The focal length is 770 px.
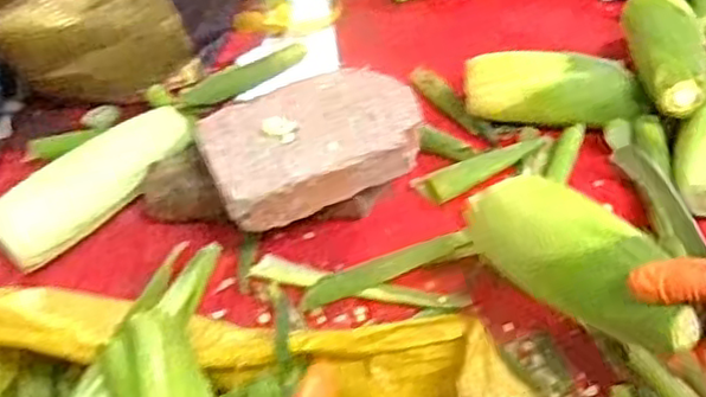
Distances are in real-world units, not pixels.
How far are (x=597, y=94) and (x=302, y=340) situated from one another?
1.189 ft

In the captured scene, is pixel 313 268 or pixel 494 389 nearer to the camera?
pixel 494 389

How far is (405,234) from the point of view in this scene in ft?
2.323

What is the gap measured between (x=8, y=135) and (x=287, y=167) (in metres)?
0.338

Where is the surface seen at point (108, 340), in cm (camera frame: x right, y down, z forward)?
(-18.1, 10.8, 63.8)

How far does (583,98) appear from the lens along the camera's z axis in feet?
2.344

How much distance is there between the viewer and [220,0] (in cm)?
90.1

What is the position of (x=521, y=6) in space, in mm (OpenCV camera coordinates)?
(209, -235, 908)

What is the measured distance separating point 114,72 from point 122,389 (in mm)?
324

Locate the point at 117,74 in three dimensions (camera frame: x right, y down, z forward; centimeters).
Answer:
(-22.1, -12.2, 79.2)

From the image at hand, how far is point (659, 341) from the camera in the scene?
424 millimetres

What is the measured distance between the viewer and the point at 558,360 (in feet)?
2.038

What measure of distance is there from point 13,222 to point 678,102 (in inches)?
23.37

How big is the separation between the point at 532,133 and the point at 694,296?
1.237ft

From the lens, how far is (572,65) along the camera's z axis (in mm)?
722

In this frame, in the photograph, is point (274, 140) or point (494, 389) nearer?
point (494, 389)

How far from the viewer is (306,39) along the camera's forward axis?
868mm

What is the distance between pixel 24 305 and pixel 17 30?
0.248 m

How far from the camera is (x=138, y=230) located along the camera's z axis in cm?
75.0

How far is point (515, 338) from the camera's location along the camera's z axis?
0.636m
